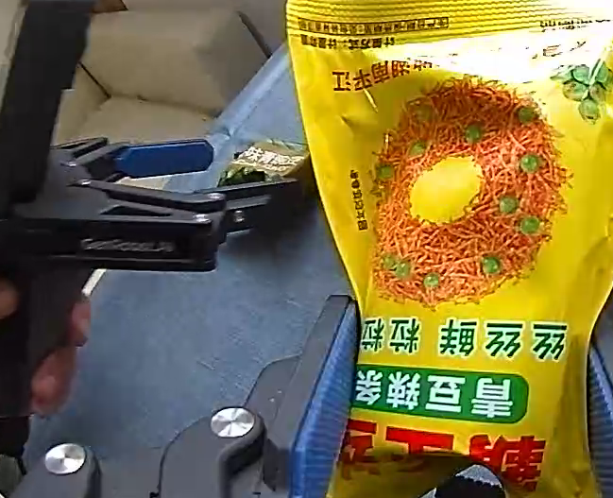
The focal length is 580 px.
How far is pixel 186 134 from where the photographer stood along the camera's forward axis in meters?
0.97

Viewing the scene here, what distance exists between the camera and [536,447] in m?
0.10

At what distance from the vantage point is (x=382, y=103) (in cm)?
12.2

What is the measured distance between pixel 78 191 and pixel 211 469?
0.16 metres

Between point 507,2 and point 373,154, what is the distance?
0.05 m

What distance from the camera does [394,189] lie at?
116mm

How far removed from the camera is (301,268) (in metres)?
0.29

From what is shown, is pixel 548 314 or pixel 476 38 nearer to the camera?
pixel 548 314

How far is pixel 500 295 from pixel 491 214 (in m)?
0.01

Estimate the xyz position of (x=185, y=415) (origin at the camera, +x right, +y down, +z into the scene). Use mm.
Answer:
(-63, 83, 281)

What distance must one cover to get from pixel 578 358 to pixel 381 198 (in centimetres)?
5.1

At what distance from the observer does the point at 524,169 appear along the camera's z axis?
0.333ft

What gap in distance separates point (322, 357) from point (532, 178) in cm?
5.0

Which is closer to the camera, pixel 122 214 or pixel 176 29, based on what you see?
pixel 122 214

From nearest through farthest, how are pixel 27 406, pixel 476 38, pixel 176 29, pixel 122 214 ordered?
pixel 476 38
pixel 122 214
pixel 27 406
pixel 176 29

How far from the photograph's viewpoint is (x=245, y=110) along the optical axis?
0.41 meters

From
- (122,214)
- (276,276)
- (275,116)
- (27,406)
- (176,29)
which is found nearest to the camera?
(122,214)

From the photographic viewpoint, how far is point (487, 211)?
0.338ft

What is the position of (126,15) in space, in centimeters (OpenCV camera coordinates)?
(-39.2, -45.1, 108.7)

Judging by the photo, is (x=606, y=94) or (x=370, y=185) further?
(x=370, y=185)

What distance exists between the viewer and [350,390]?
0.349 feet

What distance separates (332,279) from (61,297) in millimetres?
127

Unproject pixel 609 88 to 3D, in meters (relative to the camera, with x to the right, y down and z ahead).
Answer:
(0.059, -0.031, 0.100)
